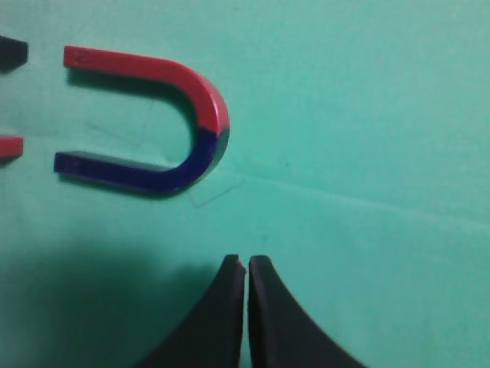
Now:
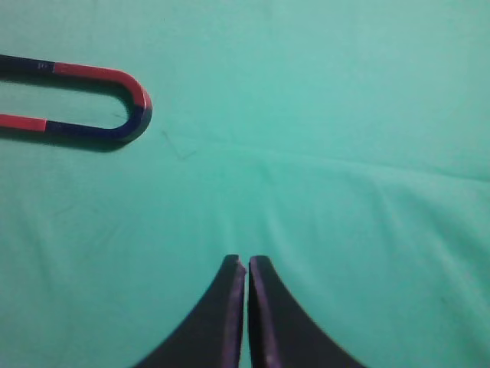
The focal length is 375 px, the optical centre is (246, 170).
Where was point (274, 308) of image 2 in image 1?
on the gripper
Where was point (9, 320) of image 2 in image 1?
out of view
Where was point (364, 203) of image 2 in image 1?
out of view
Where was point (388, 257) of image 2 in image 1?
out of view
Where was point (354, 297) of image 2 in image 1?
out of view
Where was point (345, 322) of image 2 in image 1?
out of view
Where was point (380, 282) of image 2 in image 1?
out of view
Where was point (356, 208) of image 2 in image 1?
out of view
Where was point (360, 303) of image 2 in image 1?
out of view
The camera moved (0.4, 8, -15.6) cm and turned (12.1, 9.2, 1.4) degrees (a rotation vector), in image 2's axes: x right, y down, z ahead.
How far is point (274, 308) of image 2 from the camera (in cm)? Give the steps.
Same point in image 1: it moves with the camera, so can't triangulate
Depth by eye ~ 8.3 cm
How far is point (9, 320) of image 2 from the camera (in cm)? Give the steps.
Same point in image 1: out of view, so can't triangulate
Depth by eye ~ 33.9 cm
